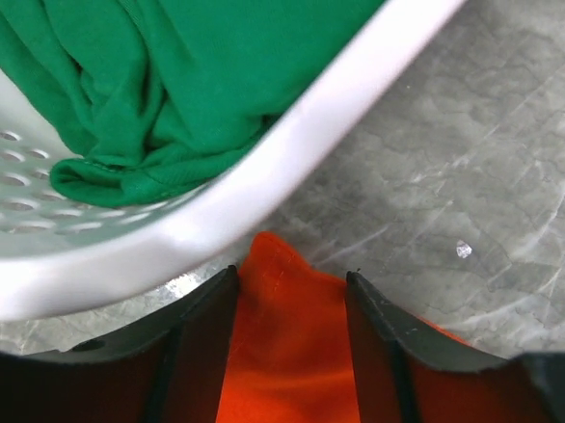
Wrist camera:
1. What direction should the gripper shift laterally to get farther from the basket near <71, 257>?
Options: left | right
right
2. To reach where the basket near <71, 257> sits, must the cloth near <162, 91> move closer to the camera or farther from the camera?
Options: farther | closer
closer
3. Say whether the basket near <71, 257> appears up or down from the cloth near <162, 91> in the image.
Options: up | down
down
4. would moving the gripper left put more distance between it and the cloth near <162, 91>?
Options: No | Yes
No
